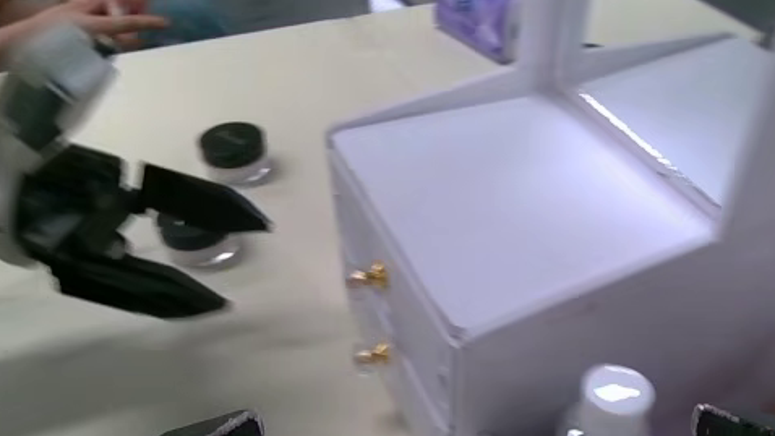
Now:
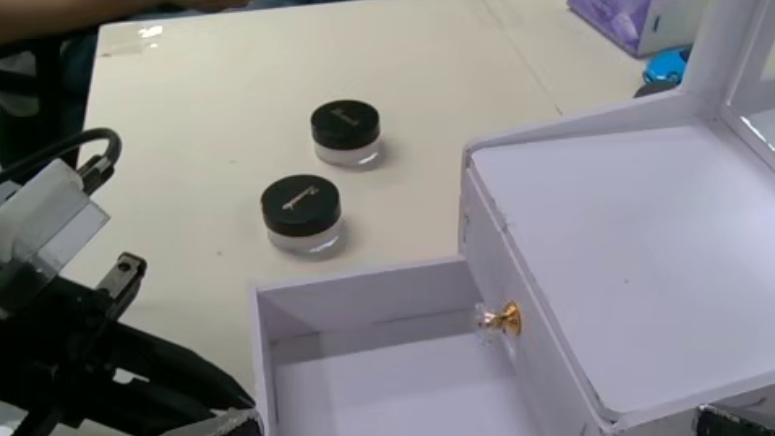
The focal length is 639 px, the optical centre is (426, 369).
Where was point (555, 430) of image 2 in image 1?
[425, 368]
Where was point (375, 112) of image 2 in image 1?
[260, 131]
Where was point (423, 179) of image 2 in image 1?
[310, 185]
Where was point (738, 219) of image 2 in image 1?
[569, 167]
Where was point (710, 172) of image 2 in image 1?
[545, 133]
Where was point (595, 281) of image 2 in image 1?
[443, 227]
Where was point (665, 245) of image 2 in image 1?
[505, 193]
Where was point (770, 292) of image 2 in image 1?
[597, 221]
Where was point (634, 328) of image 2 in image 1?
[478, 261]
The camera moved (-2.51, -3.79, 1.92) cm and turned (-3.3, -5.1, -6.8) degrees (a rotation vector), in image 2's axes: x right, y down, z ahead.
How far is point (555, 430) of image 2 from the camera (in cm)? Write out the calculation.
Same point in image 1: (425, 368)
Lens distortion: small
Corrected for the turn = (425, 368) rotated by (3.3, 5.1, 6.8) degrees = (484, 334)
Parallax in y = 334 − 430 = -96 px
Pixels from centre = 334 − 369 = -35 px
Depth = (focal length × move down − pixels from centre × move ahead) / parallax = (639 × (-3.79) − (-35) × 1.92) / (-96) = (-2421.81 − (-67.2)) / (-96) = -2354.61 / (-96) = 24.5 cm
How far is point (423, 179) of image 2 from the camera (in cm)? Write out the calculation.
Same point in image 1: (310, 185)
Lens distortion: small
Corrected for the turn = (310, 185) rotated by (3.3, 5.1, 6.8) degrees = (391, 137)
Parallax in y = 137 − 179 = -42 px
Pixels from centre = 137 − 369 = -232 px
Depth = (focal length × move down − pixels from centre × move ahead) / parallax = (639 × (-3.79) − (-232) × 1.92) / (-42) = (-2421.81 − (-445.44)) / (-42) = -1976.37 / (-42) = 47.1 cm
